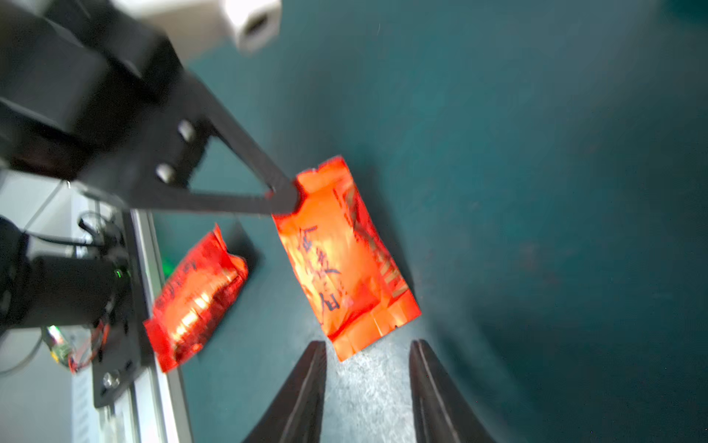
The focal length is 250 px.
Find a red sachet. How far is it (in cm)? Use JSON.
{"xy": [202, 287], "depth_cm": 19.3}
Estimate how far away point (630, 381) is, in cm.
10.9
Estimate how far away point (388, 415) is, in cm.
14.1
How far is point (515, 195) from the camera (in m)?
0.149
